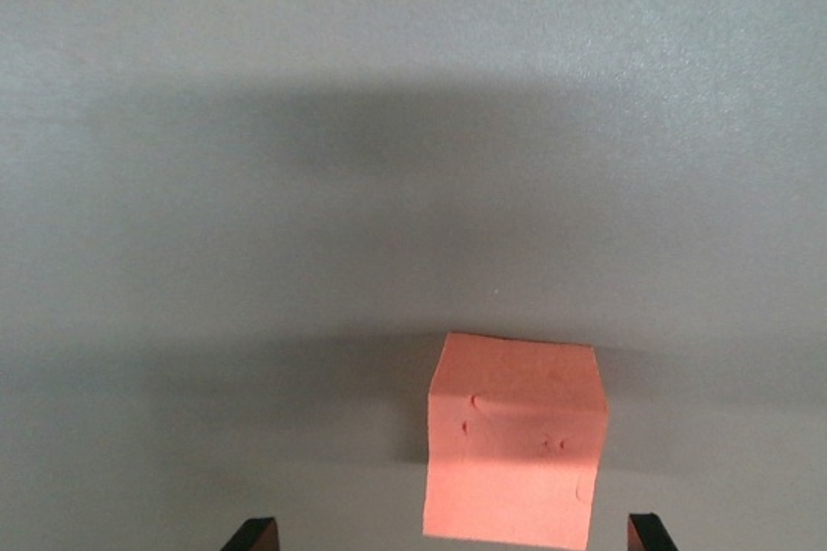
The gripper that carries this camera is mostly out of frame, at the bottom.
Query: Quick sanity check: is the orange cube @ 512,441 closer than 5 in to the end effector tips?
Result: yes
